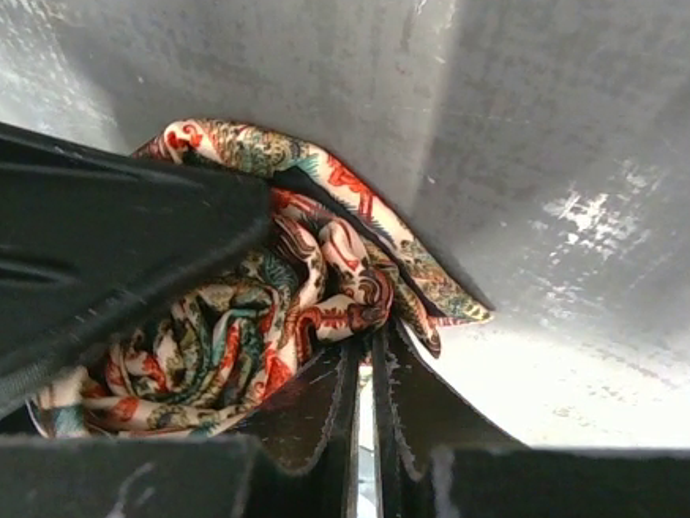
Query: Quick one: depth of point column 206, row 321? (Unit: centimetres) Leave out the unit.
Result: 12.5
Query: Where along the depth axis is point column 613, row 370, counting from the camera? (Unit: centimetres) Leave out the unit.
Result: 13.1
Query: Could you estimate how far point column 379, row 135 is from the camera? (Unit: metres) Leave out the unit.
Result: 0.098
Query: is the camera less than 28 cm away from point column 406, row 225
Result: yes
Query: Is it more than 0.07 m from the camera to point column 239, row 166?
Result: yes
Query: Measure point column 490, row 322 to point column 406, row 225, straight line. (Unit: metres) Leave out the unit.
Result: 0.036
